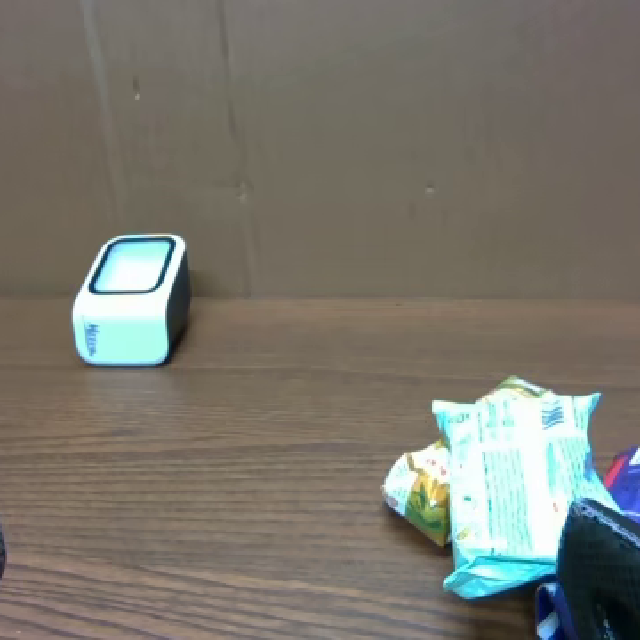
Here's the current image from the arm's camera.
Consider two claims. First: the white barcode scanner is farther from the lens than the teal packet seen at (521, 470). Second: the teal packet seen at (521, 470) is farther from the lens than the white barcode scanner. Which one is correct, the first claim or the second claim?
Answer: The first claim
Suppose the lens is sharp at the distance of the teal packet seen at (521, 470). Is the white barcode scanner blurry from being behind the focus or in front of the focus?
Answer: Behind the focus
If a tool sweeps the teal packet seen at (521, 470) leftward in the camera image, does the teal packet seen at (521, 470) get closer to the white barcode scanner?
Answer: Yes
If the teal packet seen at (521, 470) is handed over to where the white barcode scanner sits, which way does it travel in the image, right or left?
Answer: Left
Compared with the white barcode scanner, does the teal packet seen at (521, 470) have more room between it and the photo's top edge?
Answer: Yes
